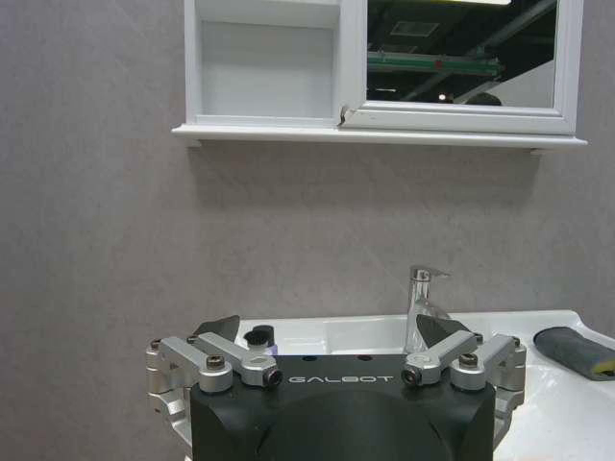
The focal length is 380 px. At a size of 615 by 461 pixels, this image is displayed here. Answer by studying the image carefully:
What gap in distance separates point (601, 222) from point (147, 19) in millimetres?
1115

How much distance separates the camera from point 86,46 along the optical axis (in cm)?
73.7

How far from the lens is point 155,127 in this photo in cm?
76.4

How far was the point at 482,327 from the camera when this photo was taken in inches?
33.07

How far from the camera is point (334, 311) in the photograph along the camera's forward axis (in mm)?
840

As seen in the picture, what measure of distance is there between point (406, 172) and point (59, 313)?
791 mm

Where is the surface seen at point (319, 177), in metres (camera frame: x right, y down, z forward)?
(0.023, -0.125, 0.810)

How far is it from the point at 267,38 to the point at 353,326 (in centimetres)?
62.9

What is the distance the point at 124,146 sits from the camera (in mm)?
759

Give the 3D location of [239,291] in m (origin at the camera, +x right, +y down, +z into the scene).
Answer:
(-0.147, 0.119, 0.810)

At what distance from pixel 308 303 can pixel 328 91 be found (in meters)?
0.46

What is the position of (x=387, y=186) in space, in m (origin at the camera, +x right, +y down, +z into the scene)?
(0.174, -0.108, 0.831)

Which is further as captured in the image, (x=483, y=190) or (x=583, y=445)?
(x=483, y=190)

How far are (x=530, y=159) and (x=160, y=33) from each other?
85.1 centimetres

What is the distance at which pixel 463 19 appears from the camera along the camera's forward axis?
741 millimetres

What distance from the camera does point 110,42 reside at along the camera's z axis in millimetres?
742

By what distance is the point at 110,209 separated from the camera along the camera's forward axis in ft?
2.51

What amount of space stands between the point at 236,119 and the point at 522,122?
551mm

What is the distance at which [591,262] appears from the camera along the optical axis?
911mm

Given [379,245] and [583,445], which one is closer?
[583,445]
